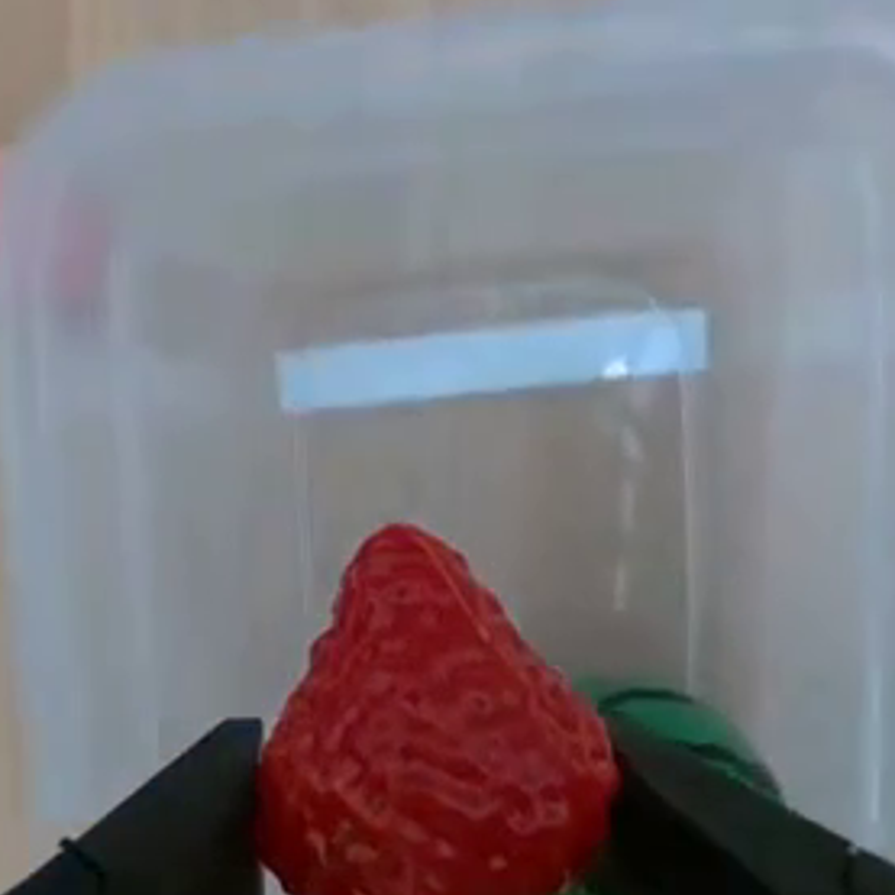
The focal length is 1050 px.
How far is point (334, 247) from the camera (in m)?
0.206
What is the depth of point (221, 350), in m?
0.213
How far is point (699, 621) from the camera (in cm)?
20.6
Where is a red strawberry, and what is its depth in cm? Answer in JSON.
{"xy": [437, 783], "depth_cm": 8.4}
